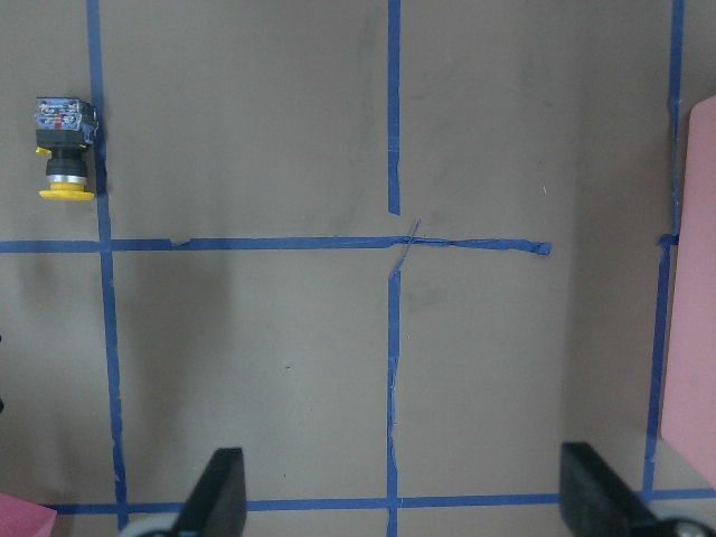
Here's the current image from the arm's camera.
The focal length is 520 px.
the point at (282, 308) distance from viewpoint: 44.7 centimeters
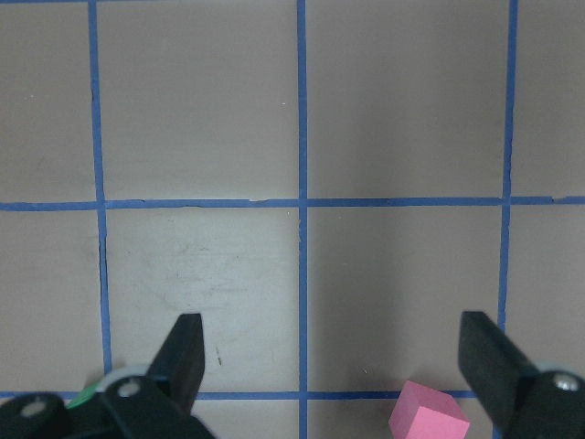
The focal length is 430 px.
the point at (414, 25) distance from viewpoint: 48.5 centimeters
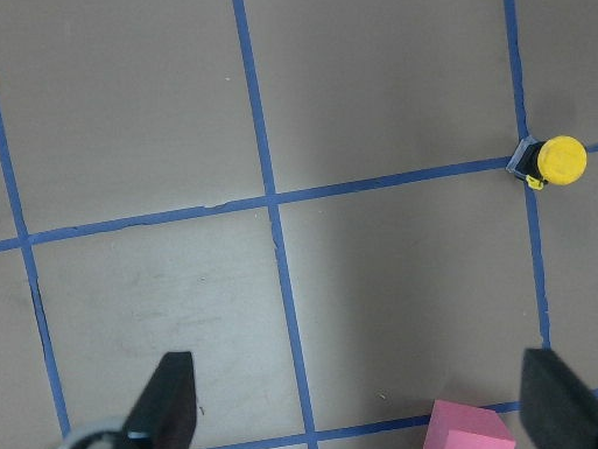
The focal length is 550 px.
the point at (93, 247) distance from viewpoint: 52.4 centimeters
